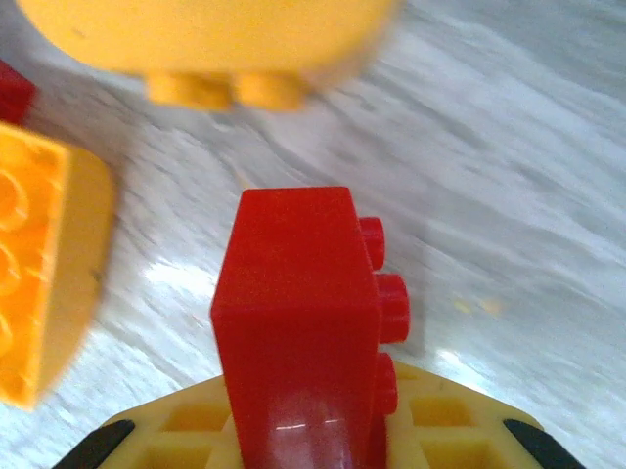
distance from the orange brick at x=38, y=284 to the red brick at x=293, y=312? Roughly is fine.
I'd say 3 inches.
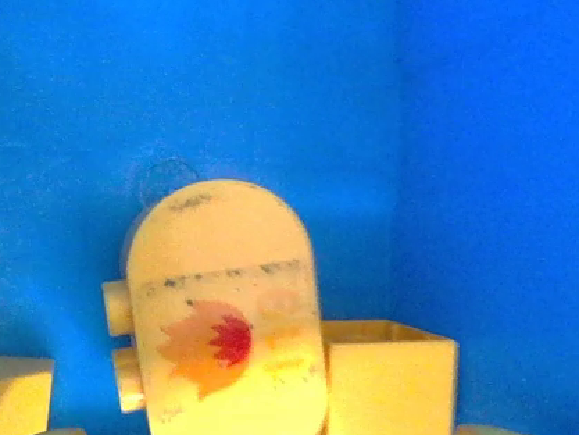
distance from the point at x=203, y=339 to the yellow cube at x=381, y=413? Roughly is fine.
I'd say 2 inches.
